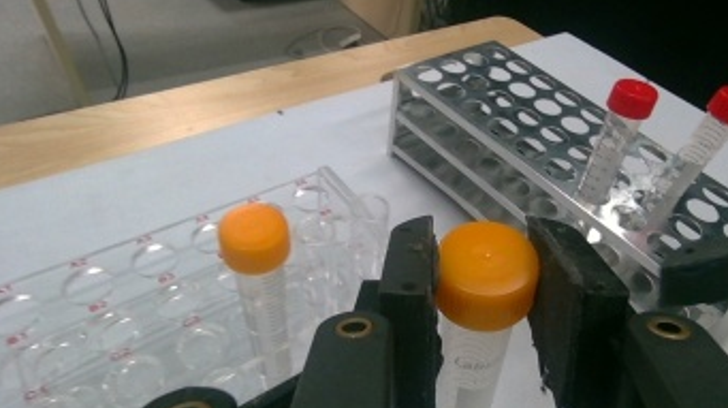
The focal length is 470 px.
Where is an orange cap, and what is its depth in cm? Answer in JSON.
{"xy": [252, 223], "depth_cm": 14.1}
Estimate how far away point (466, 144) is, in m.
0.309
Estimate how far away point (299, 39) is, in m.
1.894
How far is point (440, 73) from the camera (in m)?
0.320
